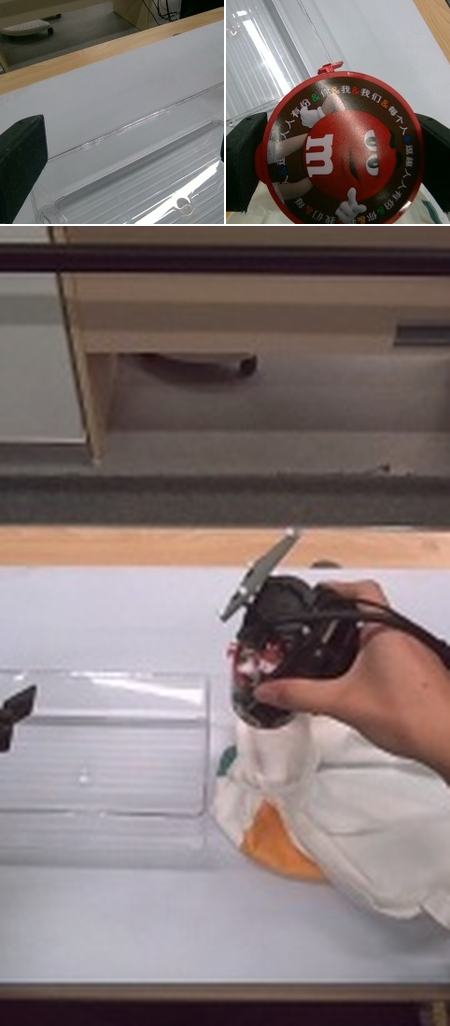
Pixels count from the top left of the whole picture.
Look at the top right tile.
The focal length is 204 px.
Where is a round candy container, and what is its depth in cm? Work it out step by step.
Location: (341, 150)
Opposite edges: (262, 143), (421, 143)
Apparent span = 421 − 262 = 159 px
True span ≈ 5.5 cm
Distance from the camera = focal length × true span / apparent span = 204 × 5.5 / 159 = 7.1 cm
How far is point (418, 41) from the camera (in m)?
0.34
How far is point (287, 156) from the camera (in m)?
0.07
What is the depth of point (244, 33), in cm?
27.5
